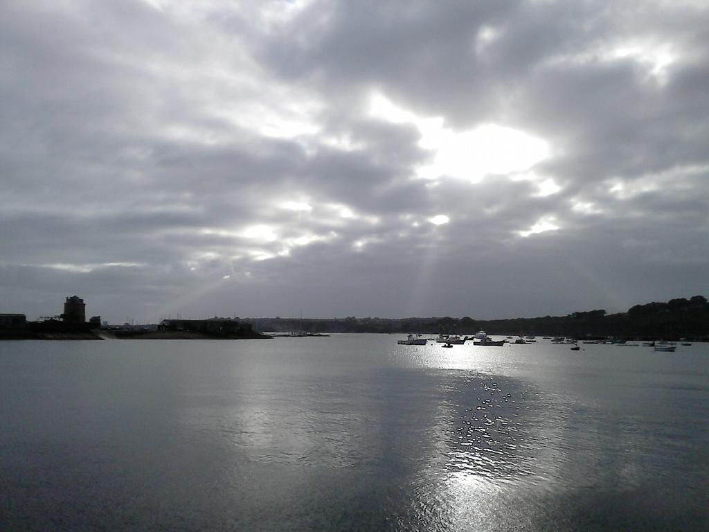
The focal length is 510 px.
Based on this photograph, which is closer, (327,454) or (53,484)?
(53,484)

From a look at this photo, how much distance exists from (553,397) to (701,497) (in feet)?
77.9

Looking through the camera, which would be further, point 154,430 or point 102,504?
point 154,430

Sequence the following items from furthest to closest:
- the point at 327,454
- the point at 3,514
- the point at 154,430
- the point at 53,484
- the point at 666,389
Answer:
the point at 666,389, the point at 154,430, the point at 327,454, the point at 53,484, the point at 3,514

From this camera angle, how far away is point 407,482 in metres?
17.7

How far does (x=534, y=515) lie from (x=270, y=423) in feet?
52.1

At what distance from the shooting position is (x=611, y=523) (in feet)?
47.3

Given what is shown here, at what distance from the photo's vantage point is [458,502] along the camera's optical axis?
1577 centimetres

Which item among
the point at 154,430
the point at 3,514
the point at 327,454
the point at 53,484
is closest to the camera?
the point at 3,514

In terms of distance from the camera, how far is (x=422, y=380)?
52375 mm

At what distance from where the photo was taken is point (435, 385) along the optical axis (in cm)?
4744

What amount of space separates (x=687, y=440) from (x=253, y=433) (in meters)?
21.1

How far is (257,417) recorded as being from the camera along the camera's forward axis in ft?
96.1

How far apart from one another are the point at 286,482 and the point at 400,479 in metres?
3.99

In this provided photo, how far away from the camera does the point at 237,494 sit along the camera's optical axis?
16.3 metres

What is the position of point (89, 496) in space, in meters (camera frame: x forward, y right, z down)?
(15.99, -8.25, 7.17)

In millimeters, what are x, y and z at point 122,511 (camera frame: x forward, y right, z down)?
(14906, -6742, 7123)

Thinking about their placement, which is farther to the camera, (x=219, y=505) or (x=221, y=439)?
(x=221, y=439)

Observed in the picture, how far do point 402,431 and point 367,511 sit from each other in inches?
428

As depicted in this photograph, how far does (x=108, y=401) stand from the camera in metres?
35.1

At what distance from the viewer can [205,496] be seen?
16219mm

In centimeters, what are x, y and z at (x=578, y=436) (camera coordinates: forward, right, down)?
(2512, 1096, 835)

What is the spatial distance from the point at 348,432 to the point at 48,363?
6074 cm
